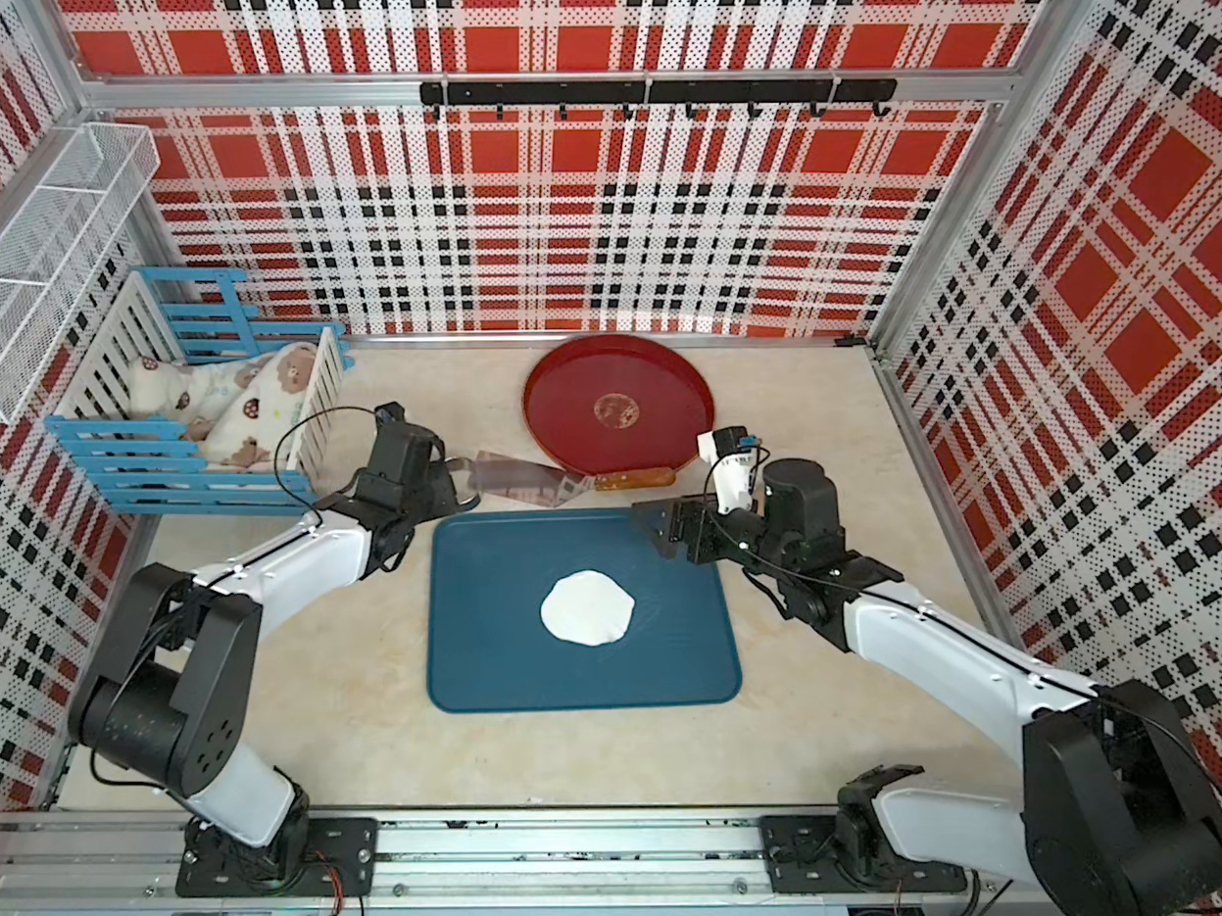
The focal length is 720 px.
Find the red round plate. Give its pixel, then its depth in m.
(595, 406), 1.144 m
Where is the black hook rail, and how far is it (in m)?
(813, 93), 0.905 m
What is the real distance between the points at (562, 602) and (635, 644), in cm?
10.3
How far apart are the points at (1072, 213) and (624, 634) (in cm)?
74.0
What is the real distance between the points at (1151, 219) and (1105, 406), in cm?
20.4
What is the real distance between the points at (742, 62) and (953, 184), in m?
0.382
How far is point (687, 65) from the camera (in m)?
0.916
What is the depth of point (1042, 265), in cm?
90.7
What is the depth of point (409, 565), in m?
0.974
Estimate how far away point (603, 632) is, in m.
0.905
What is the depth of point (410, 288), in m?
1.228
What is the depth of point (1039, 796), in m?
0.439
